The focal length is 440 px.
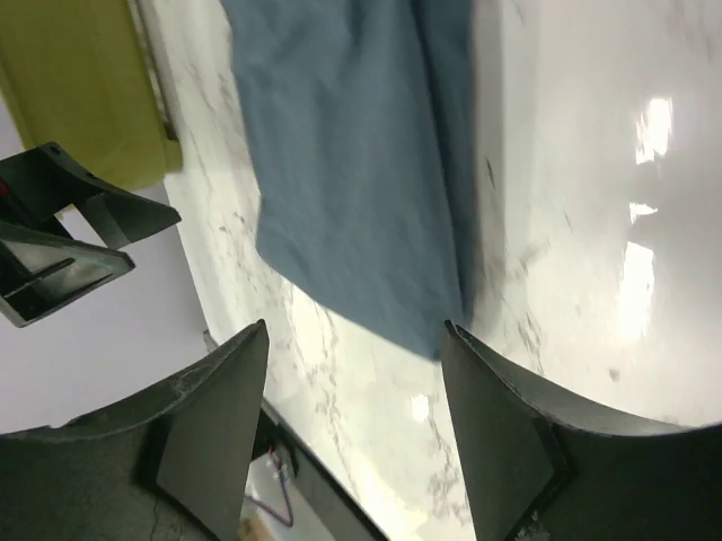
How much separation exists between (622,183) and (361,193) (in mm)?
114

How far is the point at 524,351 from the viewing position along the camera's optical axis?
0.688ft

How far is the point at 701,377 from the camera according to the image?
14.7 cm

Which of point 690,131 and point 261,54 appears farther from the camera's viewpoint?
point 261,54

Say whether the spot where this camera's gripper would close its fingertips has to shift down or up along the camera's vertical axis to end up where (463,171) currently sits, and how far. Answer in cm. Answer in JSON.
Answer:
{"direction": "up", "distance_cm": 6.5}

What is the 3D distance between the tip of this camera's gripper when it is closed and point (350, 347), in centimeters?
22.2

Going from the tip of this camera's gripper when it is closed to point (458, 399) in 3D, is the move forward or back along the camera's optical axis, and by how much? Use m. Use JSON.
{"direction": "back", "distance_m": 0.024}

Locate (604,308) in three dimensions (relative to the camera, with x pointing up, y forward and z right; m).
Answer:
(-0.014, 0.168, 0.094)

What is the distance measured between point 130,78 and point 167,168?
0.12m

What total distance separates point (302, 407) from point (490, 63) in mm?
453

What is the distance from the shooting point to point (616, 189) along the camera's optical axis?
0.15m

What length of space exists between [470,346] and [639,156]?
86mm

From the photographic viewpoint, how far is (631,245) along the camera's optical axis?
15.2 cm

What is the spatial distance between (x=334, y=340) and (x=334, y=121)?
0.21 m

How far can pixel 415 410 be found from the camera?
1.028 ft

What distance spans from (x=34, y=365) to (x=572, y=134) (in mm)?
923

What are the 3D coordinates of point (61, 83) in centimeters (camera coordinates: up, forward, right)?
(21.0, 48.6, -33.2)

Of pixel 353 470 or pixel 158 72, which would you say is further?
pixel 158 72

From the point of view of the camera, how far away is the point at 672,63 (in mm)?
125

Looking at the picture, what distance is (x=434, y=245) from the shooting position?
19.7 cm

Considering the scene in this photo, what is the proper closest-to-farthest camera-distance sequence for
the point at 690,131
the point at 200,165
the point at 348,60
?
1. the point at 690,131
2. the point at 348,60
3. the point at 200,165

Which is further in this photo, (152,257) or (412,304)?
(152,257)

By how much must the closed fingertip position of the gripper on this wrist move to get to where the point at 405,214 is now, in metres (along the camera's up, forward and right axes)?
(0.047, 0.052, 0.023)

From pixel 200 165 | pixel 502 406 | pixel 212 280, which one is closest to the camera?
pixel 502 406

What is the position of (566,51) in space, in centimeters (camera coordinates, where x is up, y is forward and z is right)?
(7.5, 14.8, 7.0)

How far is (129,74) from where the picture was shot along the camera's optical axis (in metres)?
0.53

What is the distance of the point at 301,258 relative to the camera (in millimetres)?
315
